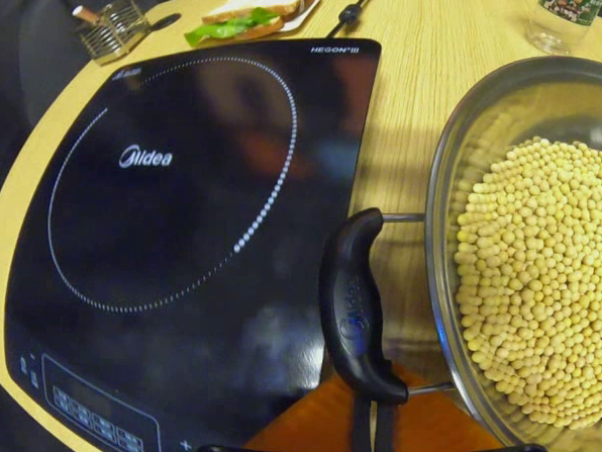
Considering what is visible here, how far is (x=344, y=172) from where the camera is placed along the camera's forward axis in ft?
0.545

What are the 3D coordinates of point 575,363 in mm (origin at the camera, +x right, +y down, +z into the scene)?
(147, 89, 115)

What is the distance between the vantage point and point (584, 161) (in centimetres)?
15.9

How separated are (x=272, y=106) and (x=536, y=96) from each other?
0.562 feet

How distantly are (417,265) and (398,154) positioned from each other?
0.291 feet

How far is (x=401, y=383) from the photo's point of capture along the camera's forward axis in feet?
0.322

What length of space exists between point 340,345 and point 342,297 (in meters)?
0.019

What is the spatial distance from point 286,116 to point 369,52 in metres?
0.087

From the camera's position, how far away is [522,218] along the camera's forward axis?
0.155 meters

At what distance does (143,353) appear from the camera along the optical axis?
0.149m

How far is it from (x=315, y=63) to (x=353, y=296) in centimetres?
18.7

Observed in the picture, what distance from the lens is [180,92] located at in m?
0.225

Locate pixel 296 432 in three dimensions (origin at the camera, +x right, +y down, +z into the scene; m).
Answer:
(-0.005, 0.071, 0.081)

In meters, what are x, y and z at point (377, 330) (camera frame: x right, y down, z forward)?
(0.025, 0.041, 0.103)

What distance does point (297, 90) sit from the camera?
196 mm

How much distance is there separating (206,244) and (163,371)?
0.081m

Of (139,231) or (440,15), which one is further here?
(440,15)

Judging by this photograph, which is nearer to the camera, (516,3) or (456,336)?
(456,336)

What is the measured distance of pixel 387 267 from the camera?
18.0cm

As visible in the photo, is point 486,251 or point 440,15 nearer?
point 486,251

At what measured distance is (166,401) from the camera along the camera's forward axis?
137 mm

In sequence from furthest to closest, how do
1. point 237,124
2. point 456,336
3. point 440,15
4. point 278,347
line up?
point 440,15 → point 237,124 → point 278,347 → point 456,336

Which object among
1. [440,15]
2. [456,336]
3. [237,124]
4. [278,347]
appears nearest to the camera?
[456,336]
